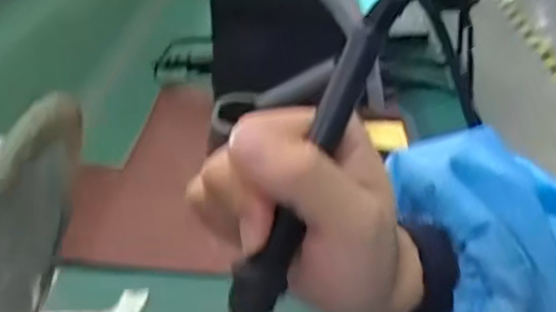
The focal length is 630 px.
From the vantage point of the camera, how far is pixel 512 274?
274mm

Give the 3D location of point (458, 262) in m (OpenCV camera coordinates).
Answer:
(0.085, 0.050, 0.291)

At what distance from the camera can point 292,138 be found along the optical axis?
0.766 feet

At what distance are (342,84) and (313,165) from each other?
0.03m

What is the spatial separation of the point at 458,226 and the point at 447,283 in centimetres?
3.2

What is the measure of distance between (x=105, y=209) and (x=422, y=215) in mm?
294

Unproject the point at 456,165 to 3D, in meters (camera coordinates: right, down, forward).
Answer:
(0.083, 0.005, 0.291)

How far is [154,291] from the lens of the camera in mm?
396

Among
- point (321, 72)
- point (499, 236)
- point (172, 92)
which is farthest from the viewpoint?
point (172, 92)

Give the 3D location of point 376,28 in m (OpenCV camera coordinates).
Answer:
(0.036, -0.047, 0.237)

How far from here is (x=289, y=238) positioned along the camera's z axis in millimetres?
236

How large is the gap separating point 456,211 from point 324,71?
22.7cm

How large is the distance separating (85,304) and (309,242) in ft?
0.70

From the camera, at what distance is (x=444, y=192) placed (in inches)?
11.19

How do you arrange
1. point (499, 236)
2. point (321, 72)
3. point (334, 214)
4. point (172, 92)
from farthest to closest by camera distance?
1. point (172, 92)
2. point (321, 72)
3. point (499, 236)
4. point (334, 214)

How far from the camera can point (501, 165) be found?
0.31 m

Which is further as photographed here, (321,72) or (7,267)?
(321,72)

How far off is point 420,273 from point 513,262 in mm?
41

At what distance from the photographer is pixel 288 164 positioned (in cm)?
22.4

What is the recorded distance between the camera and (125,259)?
54.0 cm

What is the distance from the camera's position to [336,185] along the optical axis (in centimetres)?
23.1

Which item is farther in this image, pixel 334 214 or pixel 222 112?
pixel 222 112

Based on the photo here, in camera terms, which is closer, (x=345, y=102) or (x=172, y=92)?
(x=345, y=102)
